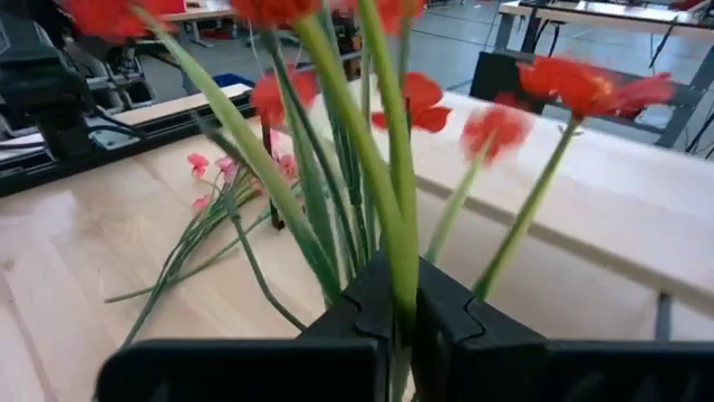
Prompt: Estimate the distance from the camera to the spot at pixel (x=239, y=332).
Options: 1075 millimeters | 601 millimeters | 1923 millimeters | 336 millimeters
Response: 336 millimeters

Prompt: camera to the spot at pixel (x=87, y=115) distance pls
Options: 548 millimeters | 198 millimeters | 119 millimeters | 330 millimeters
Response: 548 millimeters

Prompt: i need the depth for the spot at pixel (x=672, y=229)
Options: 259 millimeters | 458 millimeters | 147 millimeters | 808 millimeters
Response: 259 millimeters

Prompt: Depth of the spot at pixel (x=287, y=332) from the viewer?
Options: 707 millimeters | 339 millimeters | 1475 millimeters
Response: 339 millimeters

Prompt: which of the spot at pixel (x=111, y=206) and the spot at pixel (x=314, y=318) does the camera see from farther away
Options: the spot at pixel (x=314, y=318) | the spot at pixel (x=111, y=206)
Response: the spot at pixel (x=111, y=206)

